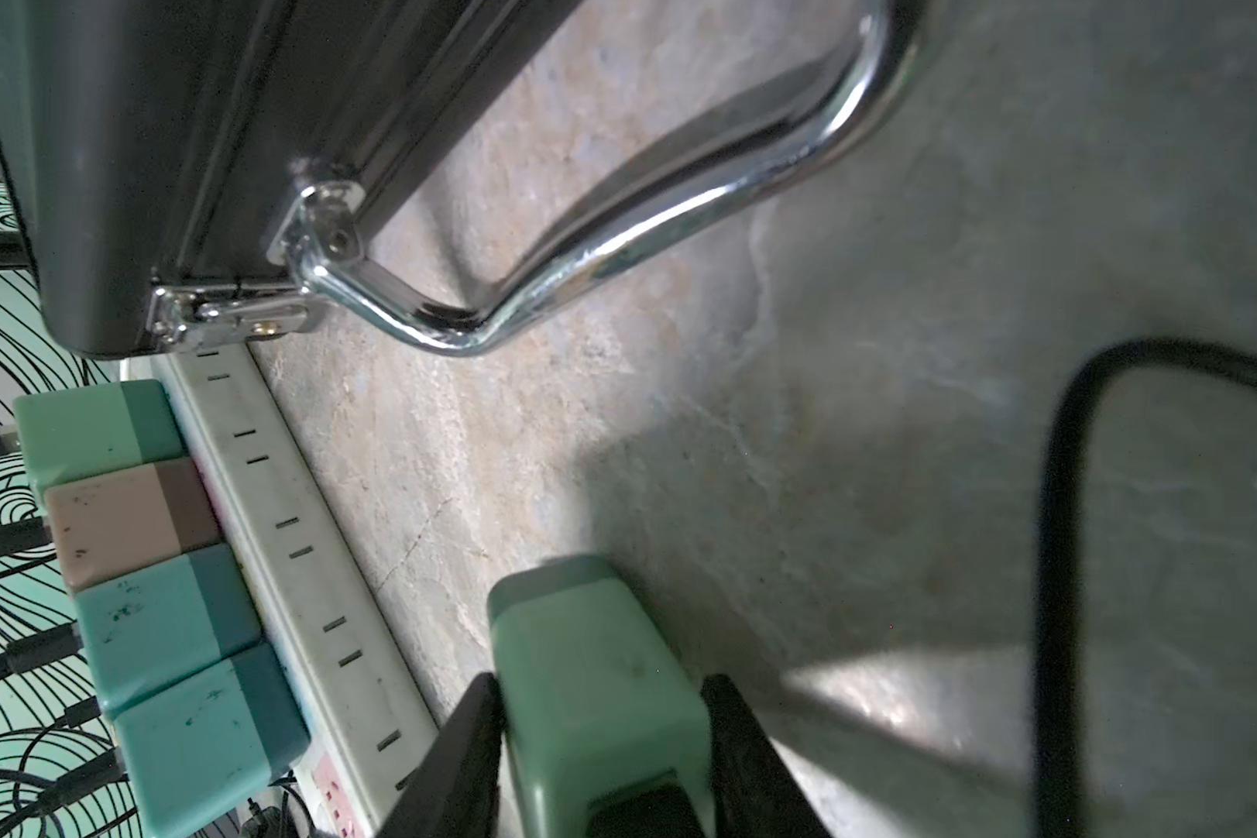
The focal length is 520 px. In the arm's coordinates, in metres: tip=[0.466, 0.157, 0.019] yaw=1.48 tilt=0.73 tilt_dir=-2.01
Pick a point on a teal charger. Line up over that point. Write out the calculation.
Teal charger: pixel (170, 617)
Spot straight below the gripper: (596, 705)
Gap right in the picture ≈ -0.169 m
Gap up in the picture ≈ -0.040 m, after correcting for the viewing angle (in raw pixels, the point is above the landing spot)
Picture right, in the arm's axes = (cos(yaw), sin(yaw)) = (cos(1.48), sin(1.48)) = (0.091, 0.996)
Picture up, in the arm's axes = (-sin(yaw), cos(yaw)) = (-0.996, 0.091)
Move = gap right × picture right + gap up × picture up = -0.169 × (0.091, 0.996) + (-0.040) × (-0.996, 0.091) = (0.024, -0.172) m
New position = tip + move = (0.466, 0.157) + (0.024, -0.172) = (0.490, -0.015) m
Length of the move = √(0.024² + (-0.172)²) = 0.174 m
Already lined up (within 0.02 m)? 0.174 ≥ 0.02, so no
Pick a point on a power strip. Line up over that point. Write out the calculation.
Power strip: pixel (371, 724)
Spot straight below the gripper: (596, 705)
Gap right in the picture ≈ -0.100 m
Gap up in the picture ≈ -0.066 m
Picture right, in the arm's axes = (cos(yaw), sin(yaw)) = (cos(1.48), sin(1.48)) = (0.091, 0.996)
Picture up, in the arm's axes = (-sin(yaw), cos(yaw)) = (-0.996, 0.091)
Move = gap right × picture right + gap up × picture up = -0.100 × (0.091, 0.996) + (-0.066) × (-0.996, 0.091) = (0.057, -0.106) m
New position = tip + move = (0.466, 0.157) + (0.057, -0.106) = (0.523, 0.051) m
Length of the move = √(0.057² + (-0.106)²) = 0.120 m
Already lined up (within 0.02 m)? 0.120 ≥ 0.02, so no
